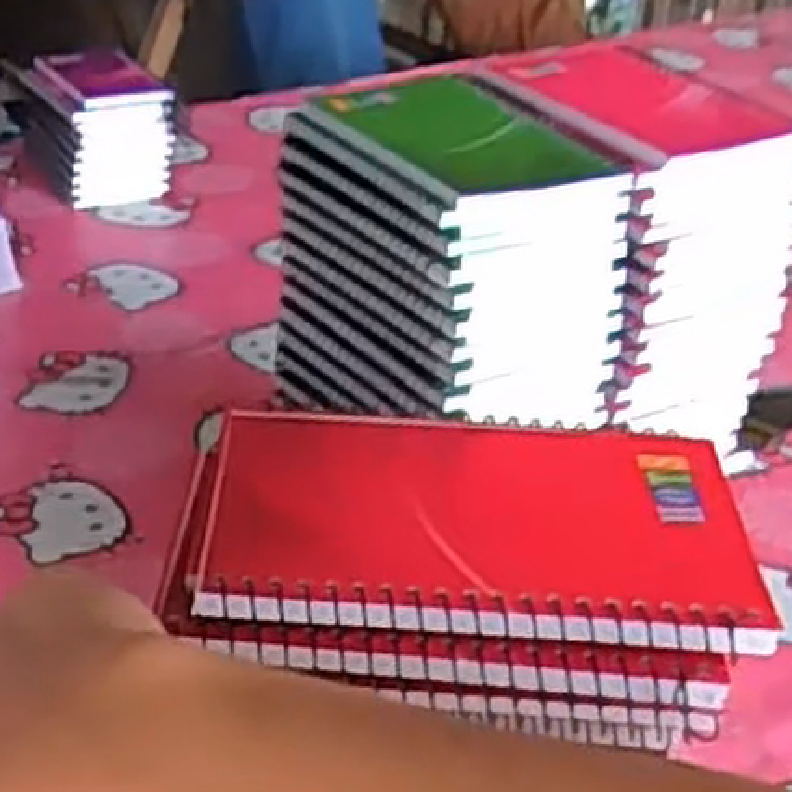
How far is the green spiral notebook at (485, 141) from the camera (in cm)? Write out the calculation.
Edges: (308, 104), (623, 172)
Real size ≈ 13.1 cm
Apparent size = sqrt((623 - 308)^2 + (172 - 104)^2) = 322 px
Focal length ≈ 1420 px
Depth = focal length * real size / apparent size = 1420 * 13.1 / 322 = 57.8 cm
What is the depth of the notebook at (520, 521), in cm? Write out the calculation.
Edges: (196, 558), (773, 600)
Real size ≈ 14.3 cm
Apparent size = sqrt((773 - 196)^2 + (600 - 558)^2) = 579 px
Depth = focal length * real size / apparent size = 1420 * 14.3 / 579 = 35.1 cm
